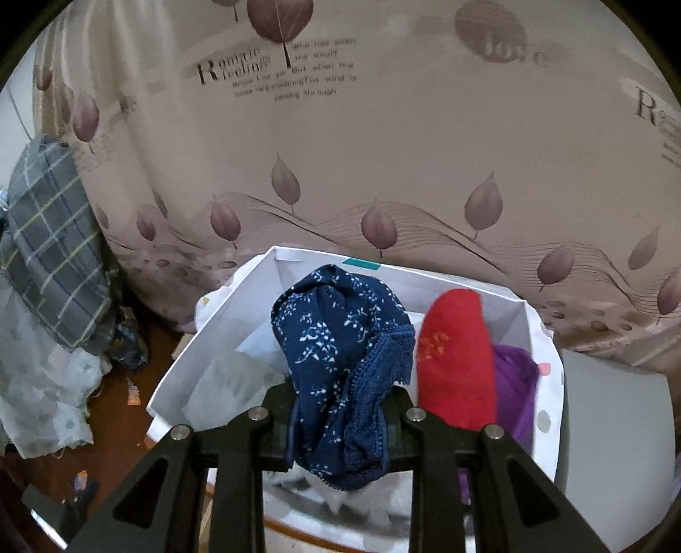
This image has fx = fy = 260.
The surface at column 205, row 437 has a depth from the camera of 3 inches.
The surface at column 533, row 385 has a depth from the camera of 5 inches.
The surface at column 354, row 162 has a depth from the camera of 12 inches.
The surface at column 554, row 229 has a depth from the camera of 10 inches.
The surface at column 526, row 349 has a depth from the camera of 8 inches.
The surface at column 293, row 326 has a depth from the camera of 4 inches.
